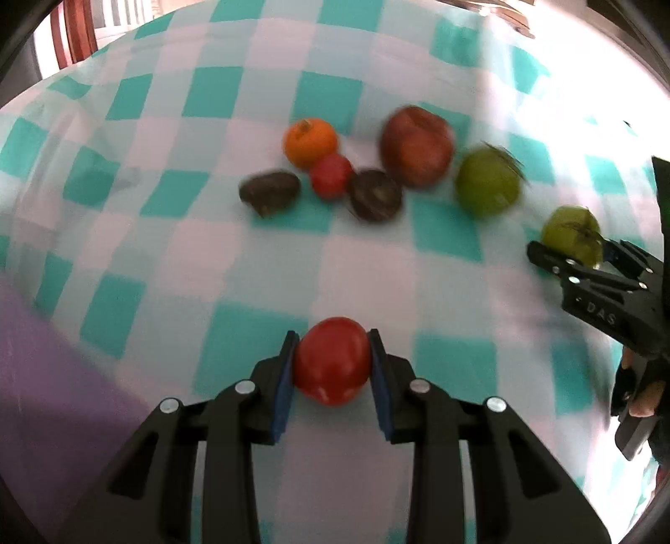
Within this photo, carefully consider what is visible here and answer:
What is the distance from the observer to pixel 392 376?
8.1cm

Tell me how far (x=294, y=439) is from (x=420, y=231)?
153mm

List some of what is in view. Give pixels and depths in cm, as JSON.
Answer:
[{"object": "small red tomato", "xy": [330, 173], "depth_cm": 17.2}, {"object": "orange fruit", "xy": [310, 139], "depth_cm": 17.6}, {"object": "checked tablecloth", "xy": [251, 268], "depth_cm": 15.4}, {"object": "large red apple", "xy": [416, 144], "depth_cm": 16.4}]

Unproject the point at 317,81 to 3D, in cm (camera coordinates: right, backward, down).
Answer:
(-1.5, -18.3, -17.5)

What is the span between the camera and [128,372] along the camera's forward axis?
0.370 feet

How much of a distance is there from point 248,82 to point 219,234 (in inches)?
5.96

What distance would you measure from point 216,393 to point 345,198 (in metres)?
0.155

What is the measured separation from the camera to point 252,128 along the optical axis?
0.657ft

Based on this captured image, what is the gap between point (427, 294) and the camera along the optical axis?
0.494ft

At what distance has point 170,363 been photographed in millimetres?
120

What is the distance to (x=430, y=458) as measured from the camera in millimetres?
45

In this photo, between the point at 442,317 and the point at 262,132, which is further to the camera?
the point at 262,132

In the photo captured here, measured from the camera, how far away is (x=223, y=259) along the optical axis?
15.6 centimetres

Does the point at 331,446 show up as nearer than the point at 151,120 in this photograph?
Yes

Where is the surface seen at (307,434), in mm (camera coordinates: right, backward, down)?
(-13, -109, 77)

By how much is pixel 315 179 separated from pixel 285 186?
2.2 centimetres

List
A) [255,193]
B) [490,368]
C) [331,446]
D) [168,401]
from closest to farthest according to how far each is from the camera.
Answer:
[168,401] → [331,446] → [490,368] → [255,193]

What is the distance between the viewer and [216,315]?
13.7cm
